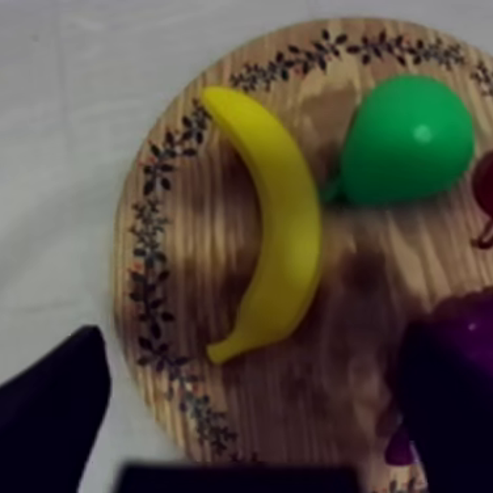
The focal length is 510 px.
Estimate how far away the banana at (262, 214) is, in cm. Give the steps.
Real size ≈ 12.6 cm
Edge pixels: (260, 104), (265, 345)
Size in the image = √((265 − 260)² + (345 − 104)²) = 241 px
Depth = focal length × real size / size in the image = 510 × 12.6 / 241 = 26.7 cm
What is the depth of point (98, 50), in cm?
28.8
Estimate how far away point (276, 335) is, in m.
0.26
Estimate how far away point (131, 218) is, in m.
0.27
